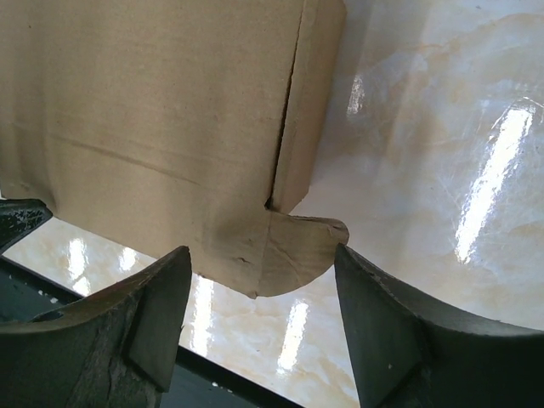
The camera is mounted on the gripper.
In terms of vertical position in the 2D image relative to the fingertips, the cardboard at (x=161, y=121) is further up.
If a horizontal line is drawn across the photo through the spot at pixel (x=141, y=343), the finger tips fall above it.
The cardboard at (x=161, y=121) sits 7.3 centimetres from the gripper's fingertips.
